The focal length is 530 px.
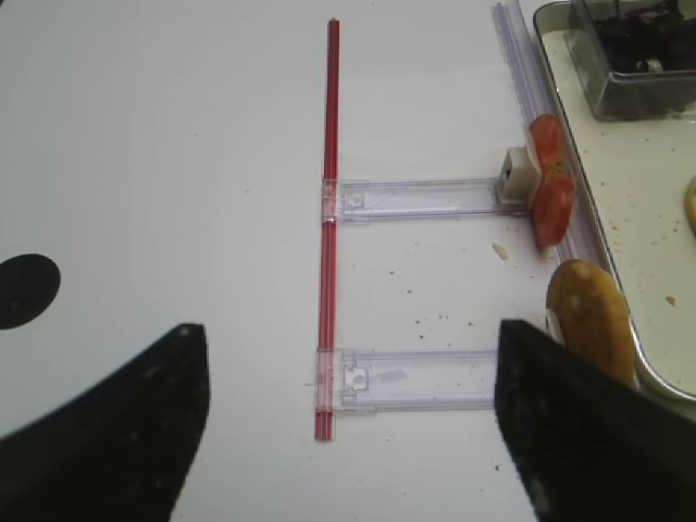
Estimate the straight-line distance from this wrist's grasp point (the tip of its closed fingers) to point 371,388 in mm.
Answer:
220

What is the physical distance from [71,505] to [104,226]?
0.381 m

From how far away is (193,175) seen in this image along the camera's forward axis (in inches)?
17.10

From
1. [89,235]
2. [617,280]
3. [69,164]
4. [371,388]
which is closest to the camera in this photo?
[371,388]

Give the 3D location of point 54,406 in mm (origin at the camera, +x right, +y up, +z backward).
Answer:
(-184, -106, -337)

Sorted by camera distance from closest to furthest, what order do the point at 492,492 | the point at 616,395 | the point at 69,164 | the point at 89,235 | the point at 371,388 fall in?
the point at 616,395, the point at 492,492, the point at 371,388, the point at 89,235, the point at 69,164

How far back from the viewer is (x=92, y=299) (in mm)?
377

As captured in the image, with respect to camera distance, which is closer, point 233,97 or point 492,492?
point 492,492

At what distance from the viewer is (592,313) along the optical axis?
0.259 meters

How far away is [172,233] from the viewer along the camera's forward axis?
40.4 cm

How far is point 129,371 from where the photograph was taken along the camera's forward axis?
0.093 m

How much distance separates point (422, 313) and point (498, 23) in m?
0.315

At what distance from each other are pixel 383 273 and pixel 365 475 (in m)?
0.131

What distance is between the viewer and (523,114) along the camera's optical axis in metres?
0.448

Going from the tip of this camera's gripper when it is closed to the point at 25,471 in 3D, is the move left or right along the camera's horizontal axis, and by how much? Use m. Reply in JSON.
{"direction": "left", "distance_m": 0.039}

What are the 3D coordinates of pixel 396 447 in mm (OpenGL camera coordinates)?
(27, -123, -311)

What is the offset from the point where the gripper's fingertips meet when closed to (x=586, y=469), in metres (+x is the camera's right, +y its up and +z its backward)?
(0.034, -0.007, 0.041)

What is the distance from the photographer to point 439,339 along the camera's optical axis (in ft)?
1.133

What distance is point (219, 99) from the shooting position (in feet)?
1.580

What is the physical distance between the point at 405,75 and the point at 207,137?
0.605 ft

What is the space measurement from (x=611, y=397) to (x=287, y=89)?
0.441 metres

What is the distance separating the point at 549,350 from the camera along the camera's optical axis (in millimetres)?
99

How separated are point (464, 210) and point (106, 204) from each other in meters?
0.279

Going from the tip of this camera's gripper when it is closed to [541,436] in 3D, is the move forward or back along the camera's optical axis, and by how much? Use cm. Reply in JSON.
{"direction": "back", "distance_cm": 2.4}

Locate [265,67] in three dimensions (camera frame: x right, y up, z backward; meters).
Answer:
(-0.078, 0.158, -0.501)

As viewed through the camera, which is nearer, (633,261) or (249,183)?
(633,261)

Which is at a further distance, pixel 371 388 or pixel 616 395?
pixel 371 388
